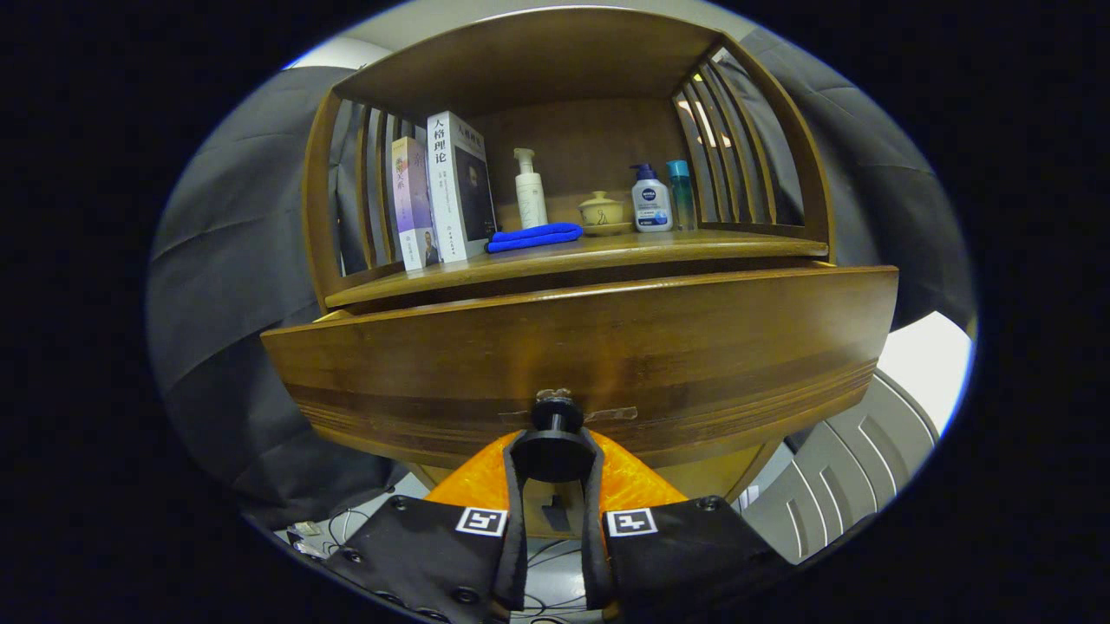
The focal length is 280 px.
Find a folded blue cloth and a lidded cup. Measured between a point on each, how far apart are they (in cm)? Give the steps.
Folded blue cloth: pixel (533, 237), depth ≈ 37.3 cm
Lidded cup: pixel (601, 211), depth ≈ 39.2 cm
Gap in the image plane ≈ 11.3 cm
Depth gap = 39.2 − 37.3 = 1.9 cm
Distance = √(gap in the image plane² + depth gap²) = √(11.3² + 1.9²) = 11.5 cm
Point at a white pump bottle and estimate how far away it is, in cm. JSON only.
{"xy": [530, 190], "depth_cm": 40.1}
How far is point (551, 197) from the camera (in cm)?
49.6
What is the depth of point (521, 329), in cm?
12.7
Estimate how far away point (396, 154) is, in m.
0.284
